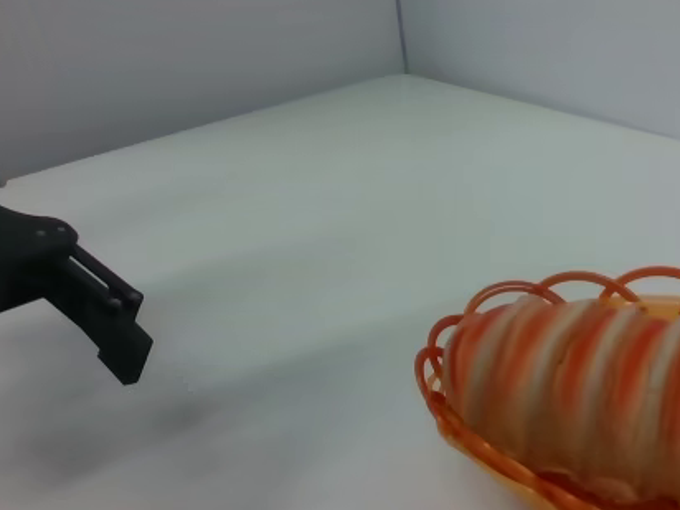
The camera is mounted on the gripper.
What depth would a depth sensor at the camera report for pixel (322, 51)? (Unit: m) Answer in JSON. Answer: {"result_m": 1.013}
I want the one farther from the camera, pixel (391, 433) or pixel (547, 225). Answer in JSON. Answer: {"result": "pixel (547, 225)"}
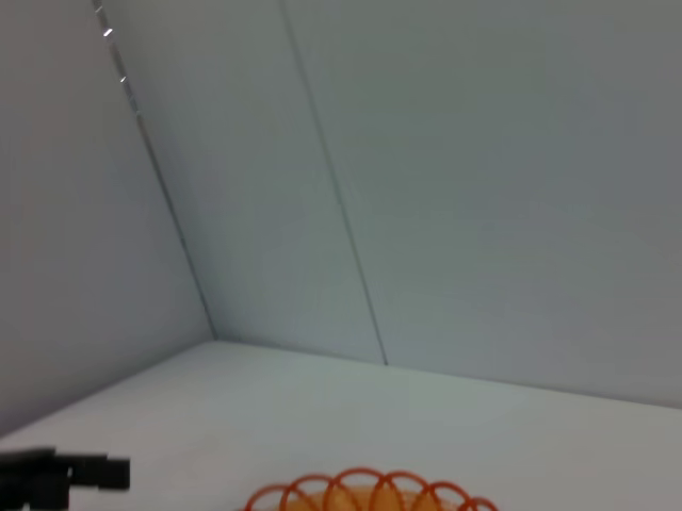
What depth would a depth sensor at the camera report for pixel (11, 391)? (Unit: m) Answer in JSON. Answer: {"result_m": 0.894}
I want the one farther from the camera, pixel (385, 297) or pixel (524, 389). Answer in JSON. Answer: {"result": "pixel (385, 297)"}
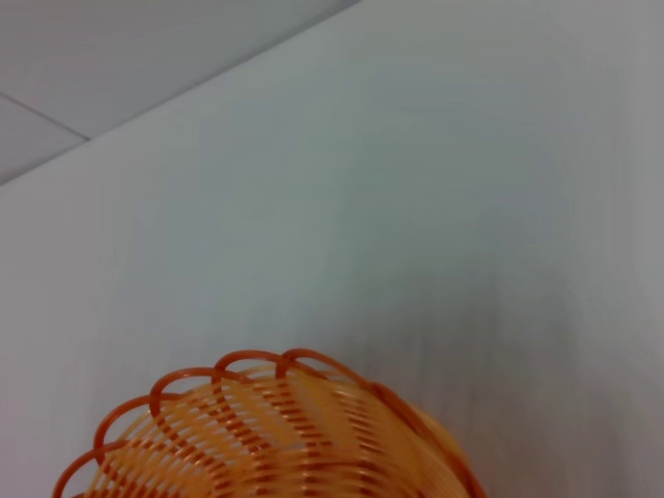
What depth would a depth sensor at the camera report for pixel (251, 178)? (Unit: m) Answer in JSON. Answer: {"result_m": 0.366}
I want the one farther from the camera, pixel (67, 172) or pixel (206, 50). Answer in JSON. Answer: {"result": "pixel (67, 172)"}
